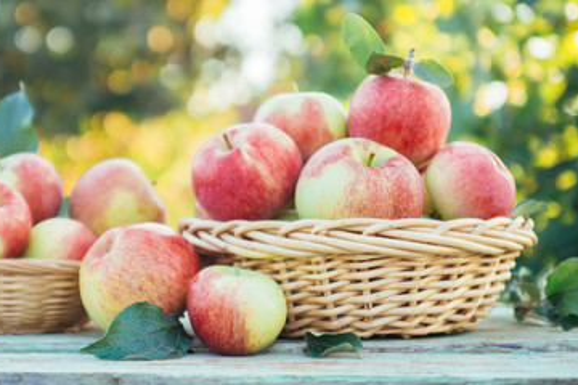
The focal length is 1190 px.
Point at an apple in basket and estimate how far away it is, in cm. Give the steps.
Location: (358, 183)
Edges: (297, 182), (423, 185)
Span in pixels = √((423 − 297)² + (185 − 182)²) = 126 px
Real span ≈ 8.1 cm
Distance from the camera = focal length × real span / span in pixels = 1190 × 8.1 / 126 = 76.5 cm
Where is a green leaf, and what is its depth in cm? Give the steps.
Location: (142, 336)
Edges: (82, 348), (185, 329)
Span in pixels = √((185 − 82)² + (348 − 329)²) = 105 px
Real span ≈ 6.5 cm
Distance from the camera = focal length × real span / span in pixels = 1190 × 6.5 / 105 = 73.7 cm
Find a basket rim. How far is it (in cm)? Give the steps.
Location: (360, 236)
Edges: (183, 236), (537, 236)
Span in pixels = 537 − 183 = 354 px
Real span ≈ 22.3 cm
Distance from the camera = focal length × real span / span in pixels = 1190 × 22.3 / 354 = 75.0 cm
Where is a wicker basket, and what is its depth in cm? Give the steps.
Location: (373, 270)
Edges: (183, 235), (508, 276)
Span in pixels = √((508 − 183)² + (276 − 235)²) = 328 px
Real span ≈ 21.0 cm
Distance from the camera = focal length × real span / span in pixels = 1190 × 21.0 / 328 = 76.2 cm
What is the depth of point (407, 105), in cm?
81.6
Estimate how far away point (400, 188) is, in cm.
76.9
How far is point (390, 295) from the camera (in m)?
0.767
